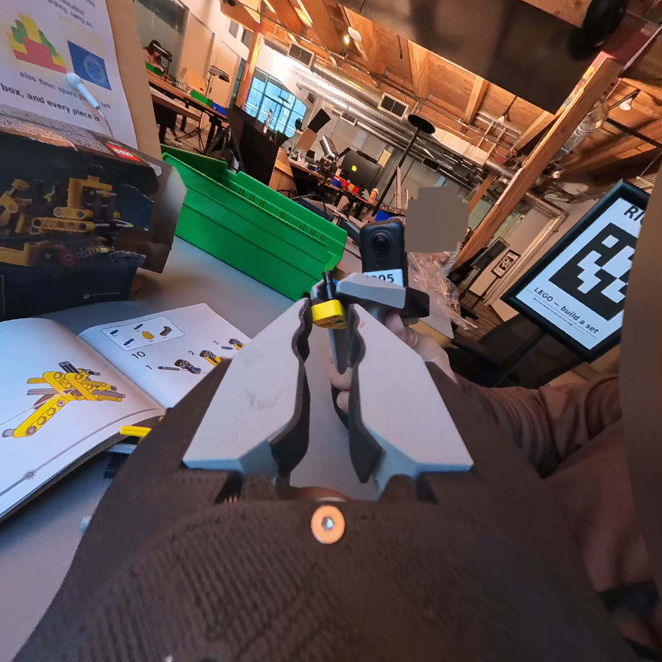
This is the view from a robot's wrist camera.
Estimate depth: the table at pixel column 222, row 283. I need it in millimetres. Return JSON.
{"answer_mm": 371}
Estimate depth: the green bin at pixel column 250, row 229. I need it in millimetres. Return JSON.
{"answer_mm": 389}
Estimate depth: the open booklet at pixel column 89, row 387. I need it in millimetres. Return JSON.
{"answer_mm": 155}
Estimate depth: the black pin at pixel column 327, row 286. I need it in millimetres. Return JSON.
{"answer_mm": 142}
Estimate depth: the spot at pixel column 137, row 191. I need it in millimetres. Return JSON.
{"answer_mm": 204}
